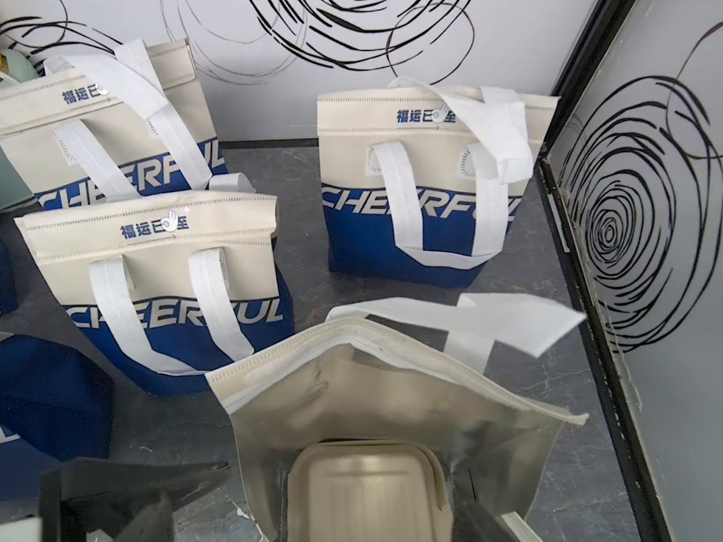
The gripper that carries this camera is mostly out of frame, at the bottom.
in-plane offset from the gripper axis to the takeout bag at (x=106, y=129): Left by 8.2 in, then up by 1.5 in
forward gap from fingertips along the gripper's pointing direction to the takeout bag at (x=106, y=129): 14.3 in
